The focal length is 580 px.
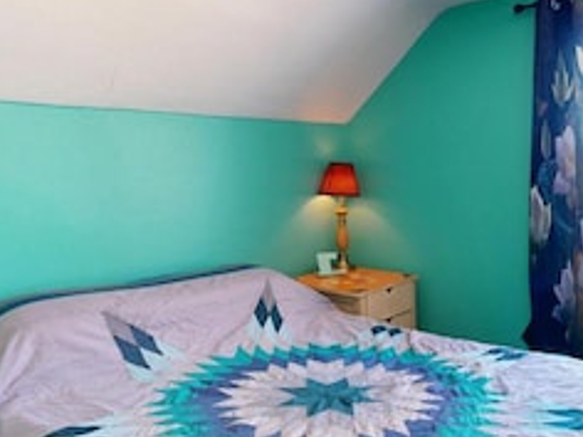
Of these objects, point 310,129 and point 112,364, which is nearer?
point 112,364

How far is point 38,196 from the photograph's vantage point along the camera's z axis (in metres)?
2.39

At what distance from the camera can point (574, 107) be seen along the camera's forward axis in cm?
250

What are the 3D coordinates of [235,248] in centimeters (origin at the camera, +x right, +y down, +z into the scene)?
(-27, 15, 308)

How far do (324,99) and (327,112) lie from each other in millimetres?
138

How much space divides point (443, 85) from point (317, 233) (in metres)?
1.13

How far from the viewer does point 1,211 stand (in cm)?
229

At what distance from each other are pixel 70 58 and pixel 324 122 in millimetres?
1603

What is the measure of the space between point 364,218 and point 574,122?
1.38m

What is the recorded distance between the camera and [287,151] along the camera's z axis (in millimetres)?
3296

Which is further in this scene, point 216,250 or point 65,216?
point 216,250

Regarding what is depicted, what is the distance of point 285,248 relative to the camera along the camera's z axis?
10.9 ft

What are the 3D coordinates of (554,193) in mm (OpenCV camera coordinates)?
(1226, -115, 2586)

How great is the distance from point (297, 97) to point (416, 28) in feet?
2.43

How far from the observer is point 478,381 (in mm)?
1866

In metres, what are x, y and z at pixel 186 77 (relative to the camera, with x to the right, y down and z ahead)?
(-0.46, -0.64, 2.65)

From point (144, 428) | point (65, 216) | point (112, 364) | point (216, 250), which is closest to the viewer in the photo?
point (144, 428)

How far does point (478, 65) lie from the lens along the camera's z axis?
291cm

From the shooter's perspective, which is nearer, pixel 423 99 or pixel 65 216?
pixel 65 216

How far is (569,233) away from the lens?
2548mm

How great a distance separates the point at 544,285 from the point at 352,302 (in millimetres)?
935

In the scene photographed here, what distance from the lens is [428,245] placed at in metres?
3.21

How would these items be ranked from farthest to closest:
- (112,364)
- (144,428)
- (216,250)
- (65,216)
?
(216,250) → (65,216) → (112,364) → (144,428)
